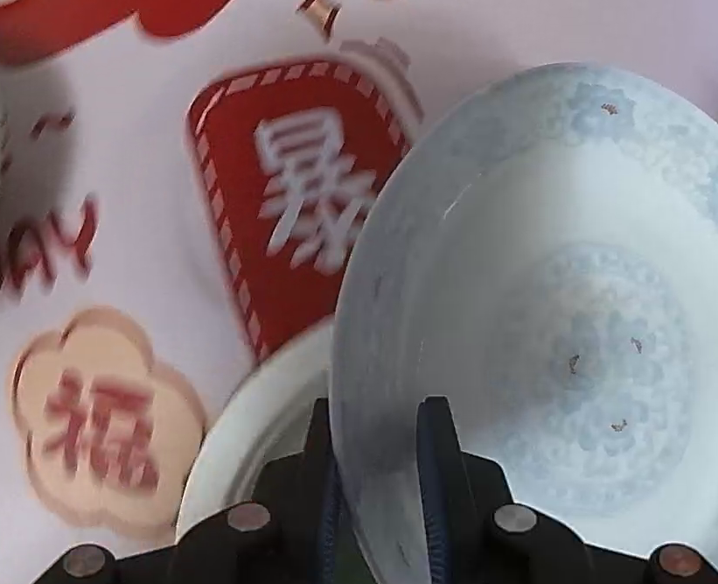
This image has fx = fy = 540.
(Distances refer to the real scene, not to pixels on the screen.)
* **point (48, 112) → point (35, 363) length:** 11.2 centimetres
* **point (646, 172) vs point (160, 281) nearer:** point (646, 172)
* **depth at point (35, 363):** 19.2 centimetres
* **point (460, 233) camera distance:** 13.8 centimetres
